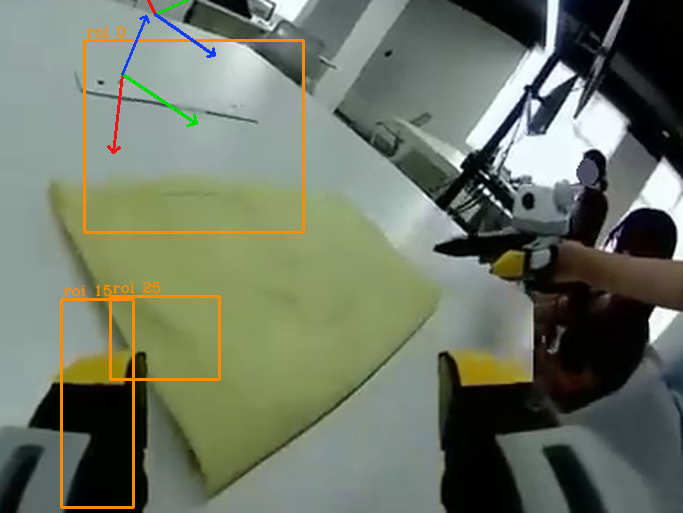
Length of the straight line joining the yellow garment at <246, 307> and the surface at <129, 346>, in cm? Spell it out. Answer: Nine centimetres.
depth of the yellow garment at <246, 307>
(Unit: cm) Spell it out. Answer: Twenty-three centimetres.
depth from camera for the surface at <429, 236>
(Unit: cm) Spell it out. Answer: Sixty-two centimetres.
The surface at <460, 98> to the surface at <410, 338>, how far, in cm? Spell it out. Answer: Five hundred one centimetres.
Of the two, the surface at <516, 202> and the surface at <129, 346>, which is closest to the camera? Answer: The surface at <129, 346>.
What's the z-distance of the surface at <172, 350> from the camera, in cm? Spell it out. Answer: Seventeen centimetres.
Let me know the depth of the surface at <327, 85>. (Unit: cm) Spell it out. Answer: Four hundred twenty-five centimetres.
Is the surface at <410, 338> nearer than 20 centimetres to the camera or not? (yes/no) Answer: No.
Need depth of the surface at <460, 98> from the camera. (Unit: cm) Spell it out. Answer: Four hundred fifty-three centimetres.
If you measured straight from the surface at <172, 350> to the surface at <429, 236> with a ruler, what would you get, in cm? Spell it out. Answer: Fifty-one centimetres.
